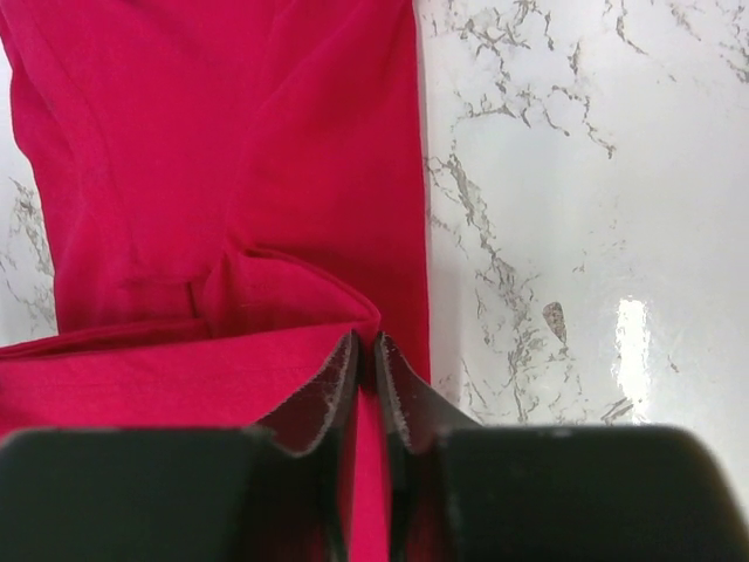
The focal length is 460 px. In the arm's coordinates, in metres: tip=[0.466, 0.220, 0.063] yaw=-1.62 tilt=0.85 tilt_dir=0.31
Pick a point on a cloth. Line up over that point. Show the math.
Cloth: pixel (222, 149)
Going straight down, the gripper lands at: (370, 343)
Gap right in the image ≈ -0.085 m
Gap up in the image ≈ 0.077 m
Image right, in the arm's axes = (cos(yaw), sin(yaw)) = (cos(-1.62), sin(-1.62)) = (-0.049, -0.999)
Image up, in the arm's axes = (-sin(yaw), cos(yaw)) = (0.999, -0.049)
Move = gap right · image right + gap up · image up = -0.085 · (-0.049, -0.999) + 0.077 · (0.999, -0.049) = (0.081, 0.081) m
New position = tip + move = (0.466, 0.220) + (0.081, 0.081) = (0.547, 0.301) m
Distance to move = √(0.081² + 0.081²) = 0.115 m
Lined up before the move (within 0.02 m)? 0.115 ≥ 0.02, so no
